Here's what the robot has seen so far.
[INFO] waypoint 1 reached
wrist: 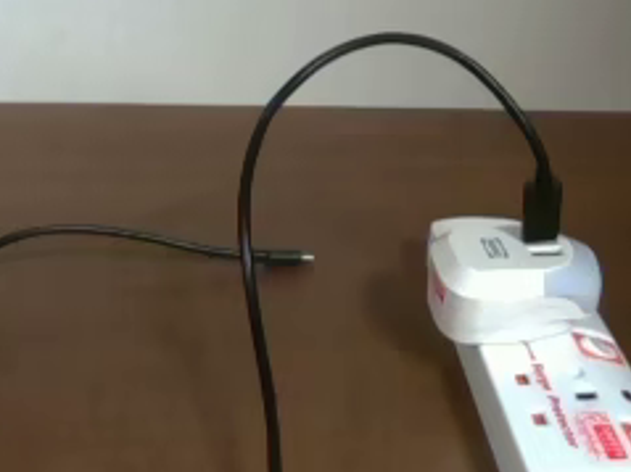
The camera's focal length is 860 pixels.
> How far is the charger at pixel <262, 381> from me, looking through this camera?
Seen from the camera, the charger at pixel <262, 381> lies at a depth of 349 millimeters.
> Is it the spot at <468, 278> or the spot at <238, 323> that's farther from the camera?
Between the spot at <468, 278> and the spot at <238, 323>, the one lying at greater depth is the spot at <238, 323>.
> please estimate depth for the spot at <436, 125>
The distance from the camera to the spot at <436, 125> is 623 millimeters.
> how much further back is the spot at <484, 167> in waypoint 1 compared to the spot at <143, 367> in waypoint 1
The spot at <484, 167> in waypoint 1 sits deeper in the scene than the spot at <143, 367> in waypoint 1, by 190 millimeters.
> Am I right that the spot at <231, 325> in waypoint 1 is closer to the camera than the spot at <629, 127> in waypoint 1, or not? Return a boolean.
true
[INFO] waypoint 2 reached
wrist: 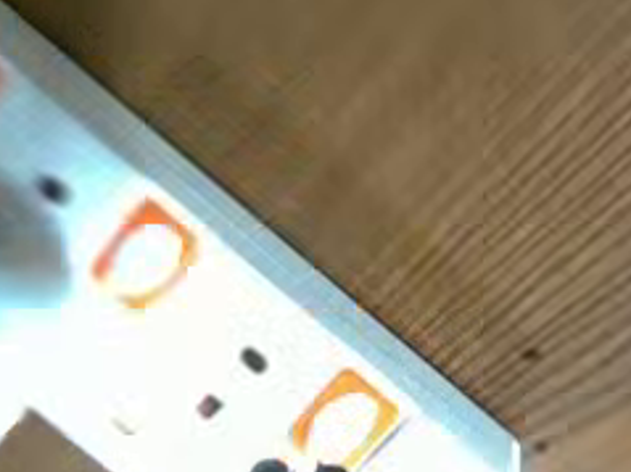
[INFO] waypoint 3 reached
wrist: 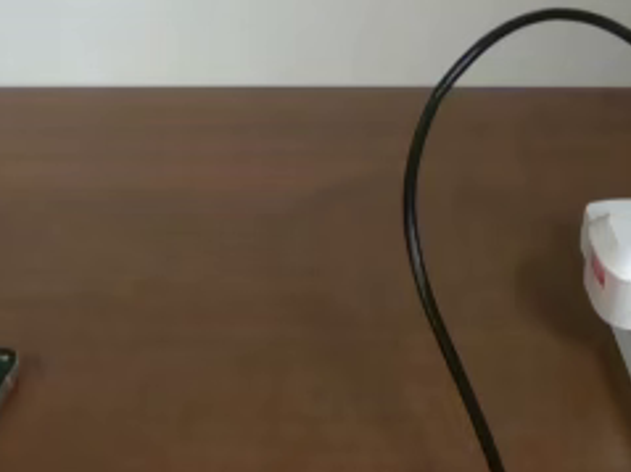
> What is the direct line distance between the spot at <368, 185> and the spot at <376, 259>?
The vector from the spot at <368, 185> to the spot at <376, 259> has a length of 77 millimeters.
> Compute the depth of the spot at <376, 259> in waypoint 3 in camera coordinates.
Judging by eye, the spot at <376, 259> in waypoint 3 is 440 millimeters from the camera.
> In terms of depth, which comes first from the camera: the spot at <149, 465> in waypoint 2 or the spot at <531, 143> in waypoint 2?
The spot at <149, 465> in waypoint 2 and the spot at <531, 143> in waypoint 2 differ in depth, and the closer of them is the spot at <531, 143> in waypoint 2.
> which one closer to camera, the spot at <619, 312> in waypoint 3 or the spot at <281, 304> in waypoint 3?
Of the spot at <619, 312> in waypoint 3 and the spot at <281, 304> in waypoint 3, nearest the camera position is the spot at <619, 312> in waypoint 3.
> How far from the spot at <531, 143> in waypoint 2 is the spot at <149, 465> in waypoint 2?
As the crow flies, the spot at <149, 465> in waypoint 2 to the spot at <531, 143> in waypoint 2 is 112 millimeters.
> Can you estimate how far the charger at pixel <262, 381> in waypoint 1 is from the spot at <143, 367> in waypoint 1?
Taking depth into account, the spot at <143, 367> in waypoint 1 and the charger at pixel <262, 381> in waypoint 1 are 61 millimeters apart.
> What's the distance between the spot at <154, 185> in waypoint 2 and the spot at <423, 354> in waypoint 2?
The distance from the spot at <154, 185> in waypoint 2 to the spot at <423, 354> in waypoint 2 is 73 millimeters.
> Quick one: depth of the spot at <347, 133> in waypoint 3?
The depth of the spot at <347, 133> in waypoint 3 is 562 millimeters.
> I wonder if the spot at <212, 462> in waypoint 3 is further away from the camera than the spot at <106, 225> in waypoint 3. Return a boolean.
false
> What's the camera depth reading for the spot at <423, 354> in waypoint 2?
Looking through the camera, the spot at <423, 354> in waypoint 2 is about 200 millimeters away.
